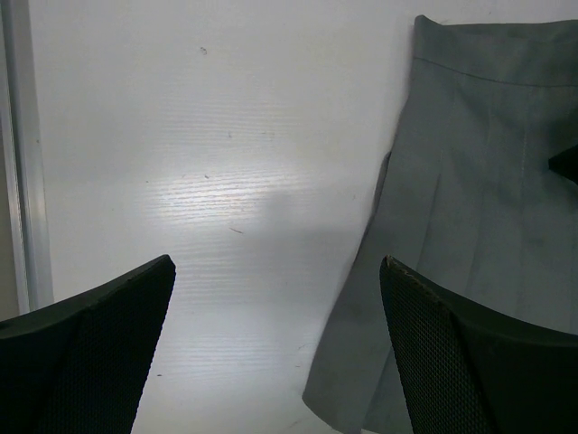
From the viewpoint of this photo, the point at (572, 158) is 12.1 inches away.
As the crow flies, the point at (14, 213) to the point at (318, 240) is 11.1 inches.
Looking through the camera, the point at (14, 213) is about 12.8 inches away.
Relative to the camera, the point at (508, 265) sits at a depth of 13.1 inches.
In this image, the depth of the point at (318, 240) is roughly 13.3 inches.
The point at (516, 135) sits 13.1 inches from the camera.
The distance between the lens and the point at (283, 332) is 13.4 inches.
In this image, the depth of the point at (68, 113) is roughly 12.7 inches.
